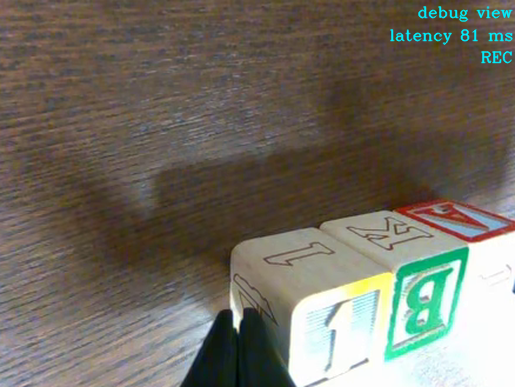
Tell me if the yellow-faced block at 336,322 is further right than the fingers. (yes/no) yes
